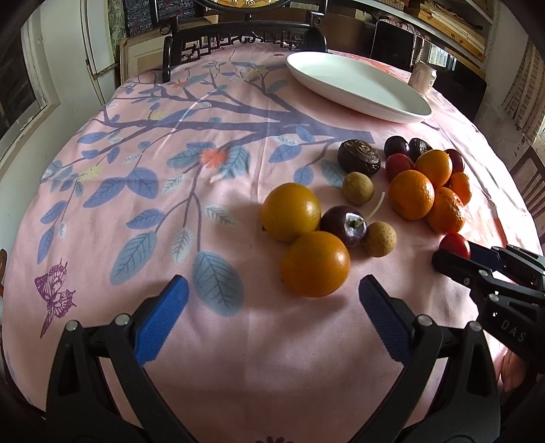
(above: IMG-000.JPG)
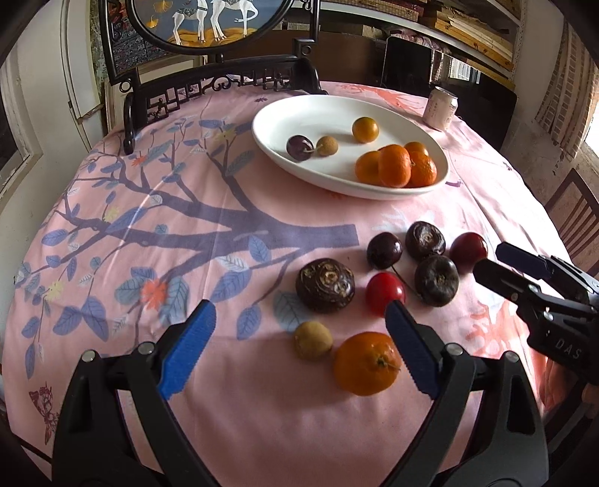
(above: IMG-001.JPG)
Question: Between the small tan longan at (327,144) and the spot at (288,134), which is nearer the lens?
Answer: the small tan longan at (327,144)

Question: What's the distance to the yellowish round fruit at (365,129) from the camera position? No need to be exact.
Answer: 27 cm

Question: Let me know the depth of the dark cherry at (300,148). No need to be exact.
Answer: 23 cm

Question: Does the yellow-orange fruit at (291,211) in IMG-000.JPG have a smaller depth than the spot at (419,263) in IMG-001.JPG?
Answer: yes

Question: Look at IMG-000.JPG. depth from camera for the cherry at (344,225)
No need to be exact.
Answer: 12 cm

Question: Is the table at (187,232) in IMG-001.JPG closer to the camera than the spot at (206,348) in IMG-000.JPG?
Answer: no

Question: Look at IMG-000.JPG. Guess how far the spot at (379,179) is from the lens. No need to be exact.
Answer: 17 cm

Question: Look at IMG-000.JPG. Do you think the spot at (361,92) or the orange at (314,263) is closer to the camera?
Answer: the orange at (314,263)

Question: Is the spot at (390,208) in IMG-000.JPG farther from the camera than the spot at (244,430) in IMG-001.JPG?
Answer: yes

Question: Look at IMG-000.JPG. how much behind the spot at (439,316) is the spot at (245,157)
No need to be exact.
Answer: 7 cm

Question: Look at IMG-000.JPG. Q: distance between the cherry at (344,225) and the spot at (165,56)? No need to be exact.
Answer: 43 cm

